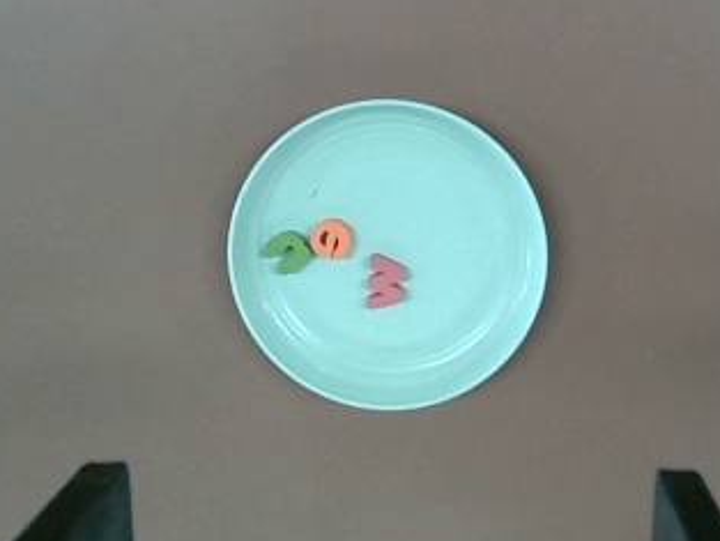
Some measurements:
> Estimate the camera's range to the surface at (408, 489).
0.624 m
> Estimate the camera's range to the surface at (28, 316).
0.626 m
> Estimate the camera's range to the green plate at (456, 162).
0.552 m
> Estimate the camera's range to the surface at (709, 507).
0.130 m
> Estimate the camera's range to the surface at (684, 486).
0.138 m
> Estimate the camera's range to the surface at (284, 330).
0.595 m
